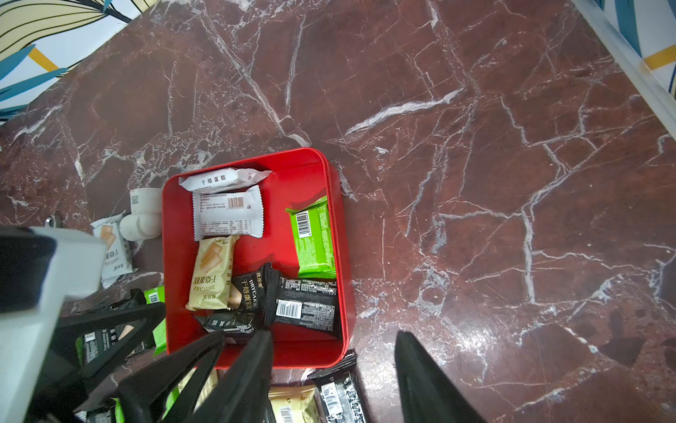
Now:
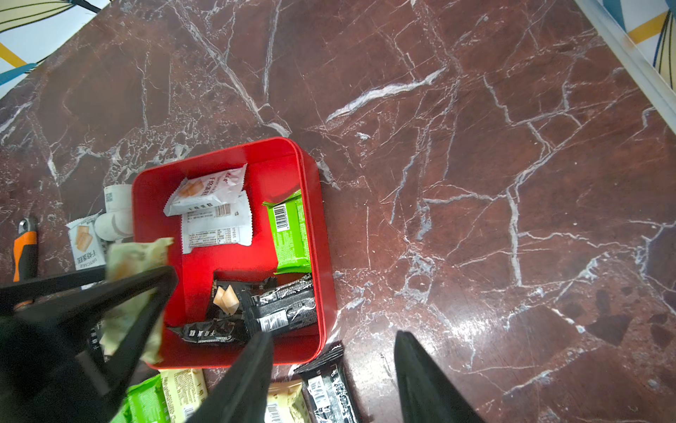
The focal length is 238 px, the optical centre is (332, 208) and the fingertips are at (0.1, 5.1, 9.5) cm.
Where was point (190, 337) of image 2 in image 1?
[213, 326]
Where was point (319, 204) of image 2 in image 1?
[342, 213]
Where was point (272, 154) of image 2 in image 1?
[296, 162]
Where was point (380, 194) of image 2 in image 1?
[396, 207]
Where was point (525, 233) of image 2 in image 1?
[539, 252]
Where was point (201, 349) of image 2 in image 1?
[219, 346]
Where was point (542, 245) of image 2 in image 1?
[556, 264]
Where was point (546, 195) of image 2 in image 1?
[561, 216]
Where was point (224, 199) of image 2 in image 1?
[248, 205]
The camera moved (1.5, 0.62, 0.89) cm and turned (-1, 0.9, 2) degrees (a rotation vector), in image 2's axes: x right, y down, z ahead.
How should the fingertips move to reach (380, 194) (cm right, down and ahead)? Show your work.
Same point in image 1: (396, 207)
Lens distortion: small
Corrected for the turn = (396, 207) rotated by (1, -0.9, -2) degrees = (392, 201)
Shift in x = 392 - 380 = 12 px
Pixels from centre = 392 - 332 = 60 px
Depth = (focal length * move right - pixels from centre * move ahead) / shift = (238 * 1.5 - 60 * 0.89) / 12 = (357 - 53.4) / 12 = 303.6 / 12 = 25.3 cm
Right of the camera = (x - centre x) * depth / focal length = (380 - 332) * 25.3 / 238 = 5.1 cm
Down from the camera = (y - centre y) * depth / focal length = (194 - 208) * 25.3 / 238 = -1.5 cm
Offset = (right, down, depth) - fingertips = (5.1, -1.5, 25.3) - (0.1, 5.1, 9.5) = (5.0, -6.6, 15.8) cm
Would closing now pinch that exact spot? no
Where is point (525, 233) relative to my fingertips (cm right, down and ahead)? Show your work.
Same point in image 1: (539, 252)
Lens distortion: small
Corrected for the turn = (539, 252) rotated by (1, -0.9, -2) degrees = (533, 240)
Shift in x = 533 - 525 = 8 px, too small to triangulate
Estimated depth ≈ 21.9 cm
Right of the camera ≈ 17.9 cm
Down from the camera ≈ 2.2 cm
Offset = (right, down, depth) - fingertips = (17.9, 2.2, 21.9) - (0.1, 5.1, 9.5) = (17.8, -2.9, 12.4) cm
Would closing now pinch that exact spot? no
